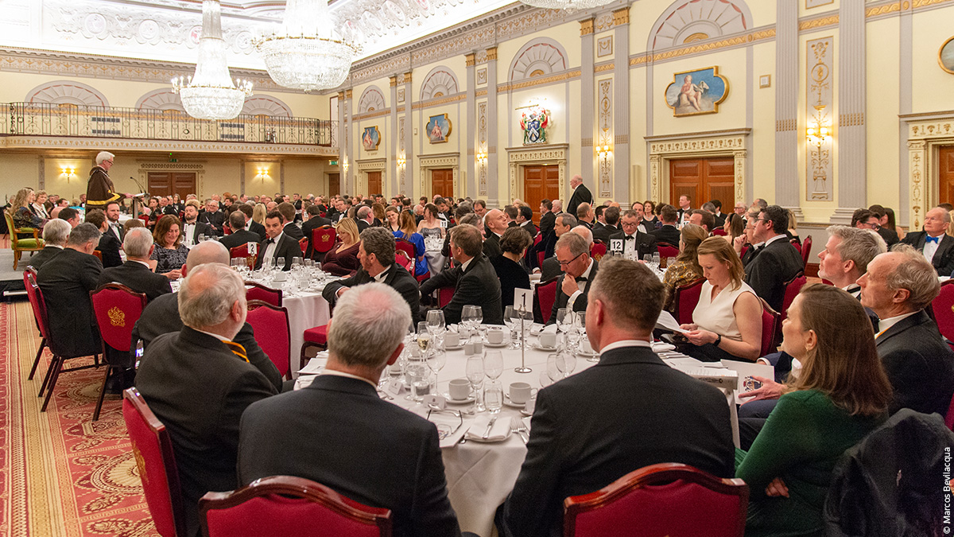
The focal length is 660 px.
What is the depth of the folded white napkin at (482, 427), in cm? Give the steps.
Opposite edges: (468, 429), (510, 432)
Real span ≈ 15.0 cm
Apparent span = √((510 - 468)² + (432 - 429)²) = 42 px
Distance from the camera = focal length · real span / apparent span = 660 · 15.0 / 42 = 235.7 cm
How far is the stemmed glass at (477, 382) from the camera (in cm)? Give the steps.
Opposite edges: (475, 354), (475, 410)
Real span ≈ 22.5 cm
Apparent span = 410 - 354 = 56 px
Distance from the camera = focal length · real span / apparent span = 660 · 22.5 / 56 = 265.2 cm
